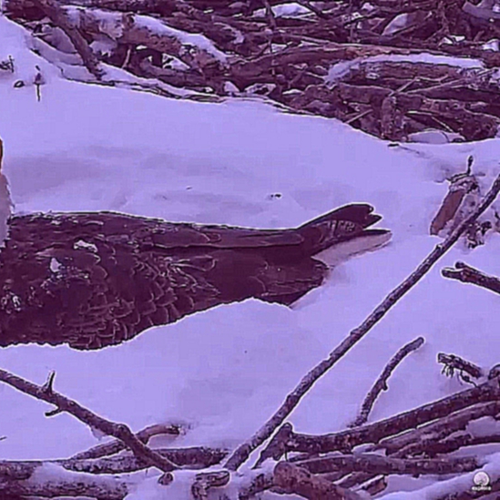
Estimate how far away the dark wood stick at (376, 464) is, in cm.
308.7
